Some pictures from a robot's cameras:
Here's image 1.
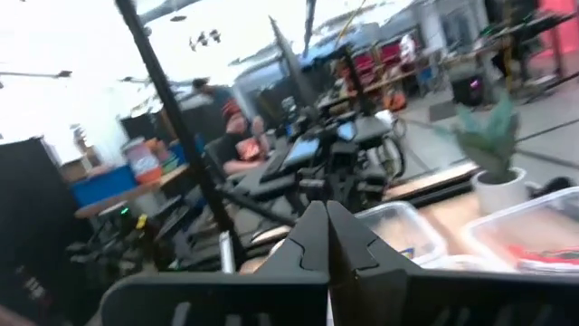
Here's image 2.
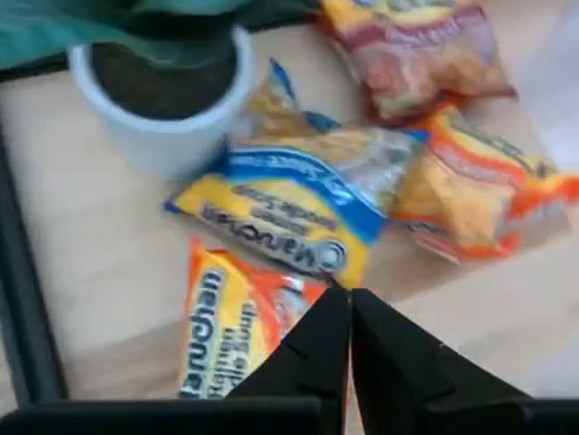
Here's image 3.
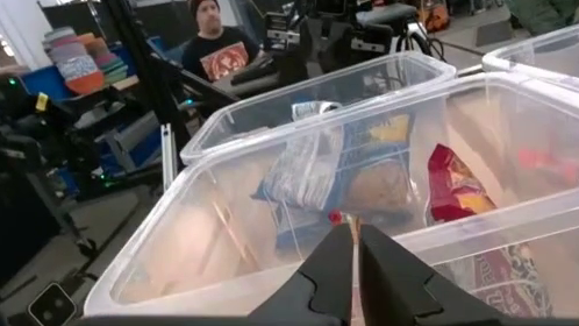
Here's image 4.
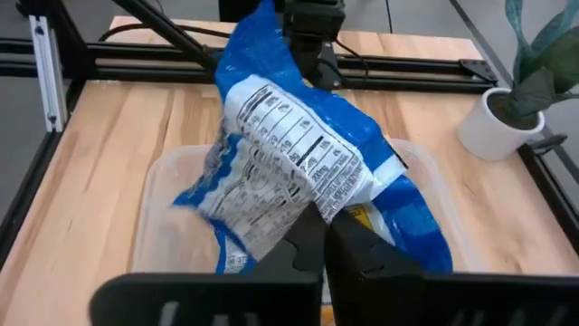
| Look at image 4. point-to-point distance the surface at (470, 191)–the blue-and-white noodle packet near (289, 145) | 46 cm |
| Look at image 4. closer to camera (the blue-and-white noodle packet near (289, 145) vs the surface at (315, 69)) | the blue-and-white noodle packet near (289, 145) |
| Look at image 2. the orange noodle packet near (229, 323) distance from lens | 25 cm |
